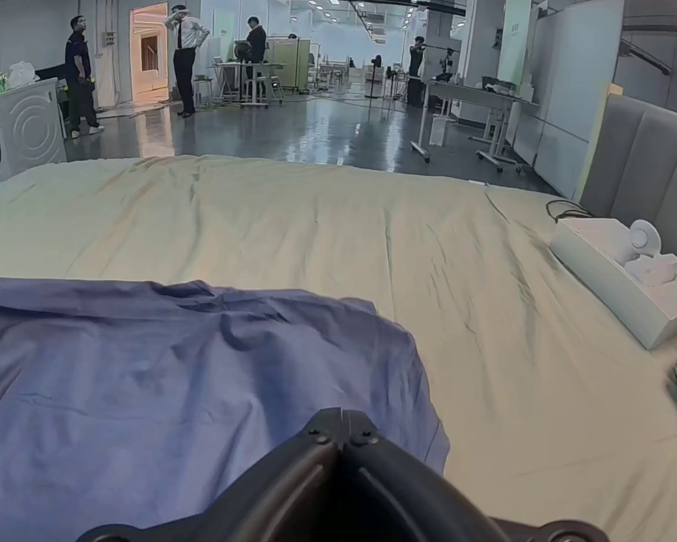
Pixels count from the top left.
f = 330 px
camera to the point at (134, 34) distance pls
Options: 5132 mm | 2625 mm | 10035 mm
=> 5132 mm
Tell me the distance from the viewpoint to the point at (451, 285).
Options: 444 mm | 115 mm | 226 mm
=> 444 mm
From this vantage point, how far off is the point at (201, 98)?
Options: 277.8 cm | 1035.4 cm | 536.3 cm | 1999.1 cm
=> 536.3 cm
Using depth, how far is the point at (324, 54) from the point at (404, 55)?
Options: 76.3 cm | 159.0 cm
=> 159.0 cm
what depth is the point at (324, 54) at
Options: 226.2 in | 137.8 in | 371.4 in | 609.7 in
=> 226.2 in
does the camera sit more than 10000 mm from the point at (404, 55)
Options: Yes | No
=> No
